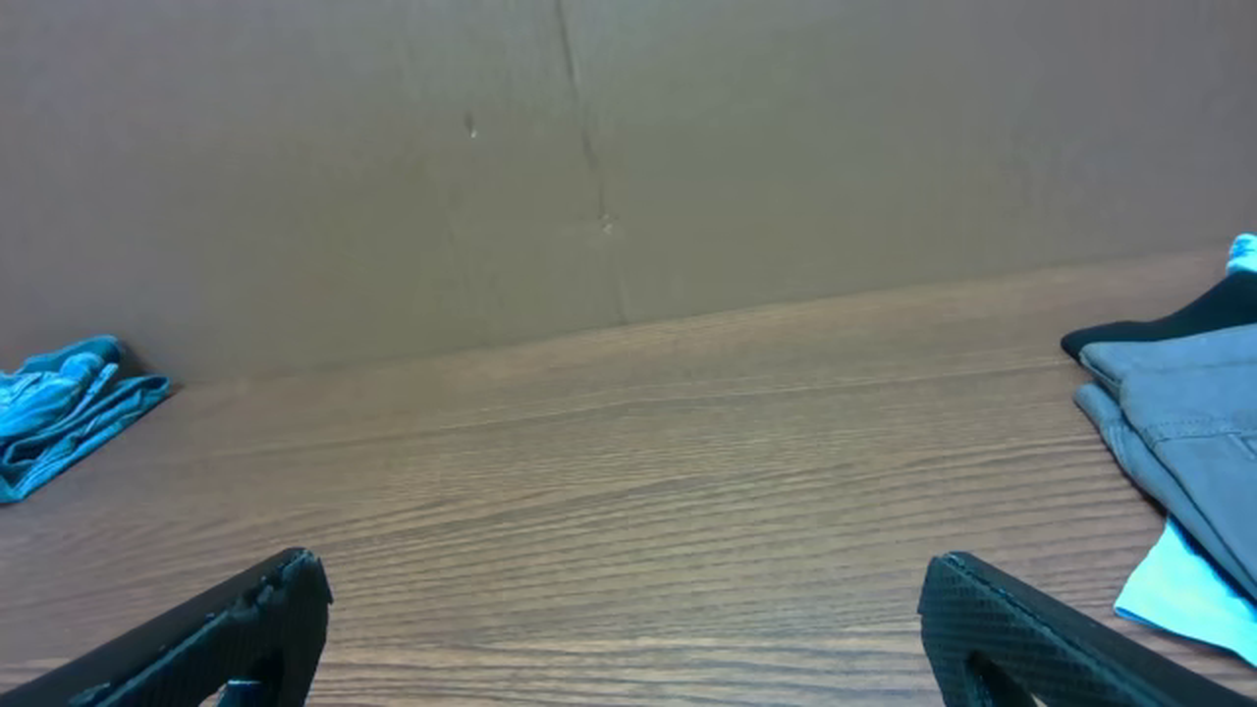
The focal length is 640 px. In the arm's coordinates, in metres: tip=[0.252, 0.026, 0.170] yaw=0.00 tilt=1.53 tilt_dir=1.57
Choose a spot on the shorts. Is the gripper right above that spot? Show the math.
Shorts: at (1195, 425)
Spot straight below the gripper: below the picture
Offset right in the picture ≈ 0.265 m
Offset up in the picture ≈ 0.202 m
Picture right, in the arm's axes = (cos(yaw), sin(yaw)) = (cos(0.00), sin(0.00)) = (1.000, 0.000)
Picture up, in the arm's axes = (-sin(yaw), cos(yaw)) = (0.000, 1.000)
Move = offset right × picture right + offset up × picture up = 0.265 × (1.000, 0.000) + 0.202 × (0.000, 1.000) = (0.265, 0.202) m
Goal = tip + move = (0.252, 0.026) + (0.265, 0.202) = (0.517, 0.228) m
Length of the move = √(0.265² + 0.202²) = 0.333 m
Lined up (within 0.02 m)? 0.333 ≥ 0.02, so no
